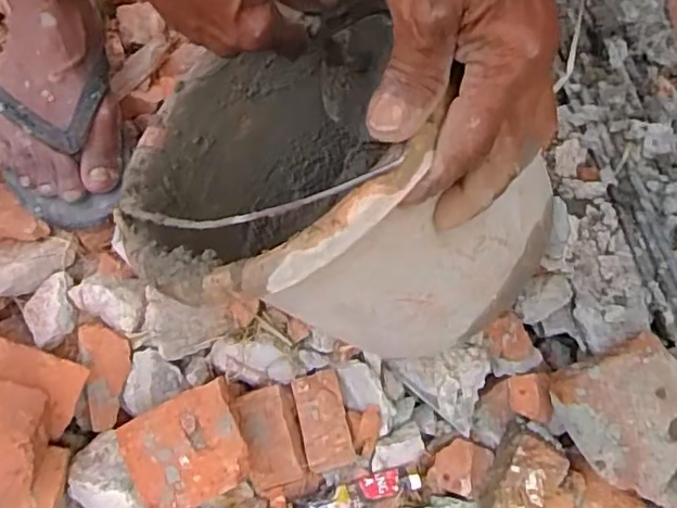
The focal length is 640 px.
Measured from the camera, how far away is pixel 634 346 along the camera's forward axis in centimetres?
49.3

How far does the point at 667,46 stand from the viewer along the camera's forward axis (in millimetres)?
588

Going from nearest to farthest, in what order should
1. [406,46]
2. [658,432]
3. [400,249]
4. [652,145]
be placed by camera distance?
[406,46] → [400,249] → [658,432] → [652,145]

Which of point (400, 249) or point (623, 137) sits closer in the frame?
point (400, 249)

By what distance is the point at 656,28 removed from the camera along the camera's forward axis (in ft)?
1.940

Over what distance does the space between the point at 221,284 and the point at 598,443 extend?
33.2 cm

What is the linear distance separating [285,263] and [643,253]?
36.8 cm

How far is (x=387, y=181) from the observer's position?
0.269 metres

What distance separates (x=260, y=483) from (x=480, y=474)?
0.185 meters

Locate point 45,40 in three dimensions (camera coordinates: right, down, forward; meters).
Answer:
(-0.236, -0.171, 0.514)

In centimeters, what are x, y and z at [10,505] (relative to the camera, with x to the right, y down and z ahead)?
(-24.3, 18.6, 47.4)

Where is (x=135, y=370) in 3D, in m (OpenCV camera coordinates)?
(-0.168, 0.096, 0.529)

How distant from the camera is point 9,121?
1.700 ft

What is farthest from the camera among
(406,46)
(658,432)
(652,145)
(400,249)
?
(652,145)

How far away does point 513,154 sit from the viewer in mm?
281

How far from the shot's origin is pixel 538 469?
19.77 inches

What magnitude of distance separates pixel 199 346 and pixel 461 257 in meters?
0.274

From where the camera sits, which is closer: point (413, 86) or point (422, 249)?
point (413, 86)

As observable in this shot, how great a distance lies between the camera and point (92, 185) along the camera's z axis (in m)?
0.521

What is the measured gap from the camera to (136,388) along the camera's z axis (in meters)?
0.525

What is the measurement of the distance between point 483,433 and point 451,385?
64 millimetres

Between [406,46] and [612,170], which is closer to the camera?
[406,46]

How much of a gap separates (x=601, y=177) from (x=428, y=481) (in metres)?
0.296
